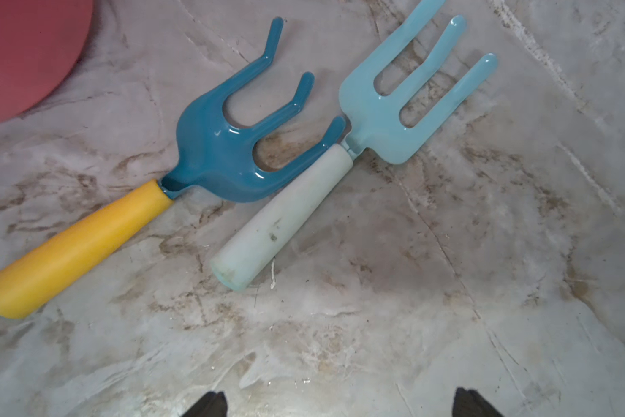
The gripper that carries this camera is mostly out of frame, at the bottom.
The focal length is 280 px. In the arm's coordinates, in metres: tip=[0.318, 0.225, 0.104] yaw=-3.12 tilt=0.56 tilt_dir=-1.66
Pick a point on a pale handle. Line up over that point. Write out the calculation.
Pale handle: pixel (251, 249)
Where the gripper would land: (334, 339)
Error right in the image: about -0.048 m
Error up in the image: about 0.052 m
Image right, in the arm's axes = (cos(yaw), sin(yaw)) = (cos(-3.12), sin(-3.12)) = (-1.000, -0.022)
Image up, in the arm's axes = (-sin(yaw), cos(yaw)) = (0.022, -1.000)
Move = error right * image right + error up * image up = -0.048 * (-1.000, -0.022) + 0.052 * (0.022, -1.000) = (0.049, -0.051) m
Target = tip + move = (0.318, 0.225) + (0.049, -0.051) = (0.367, 0.174) m
Length of the move = sqrt(0.049^2 + (-0.051)^2) = 0.071 m
Lined up already (within 0.02 m)? 0.071 >= 0.02, so no
